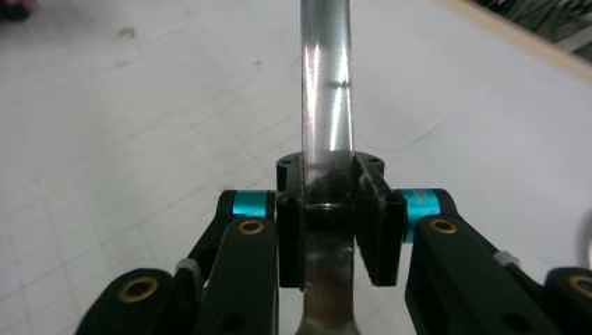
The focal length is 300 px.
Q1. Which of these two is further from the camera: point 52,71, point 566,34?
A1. Point 566,34.

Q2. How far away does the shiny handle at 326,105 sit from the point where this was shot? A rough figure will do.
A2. 93mm.

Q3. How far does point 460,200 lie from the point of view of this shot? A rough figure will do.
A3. 222mm.

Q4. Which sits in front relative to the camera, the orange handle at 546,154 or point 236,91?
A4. Not in frame.

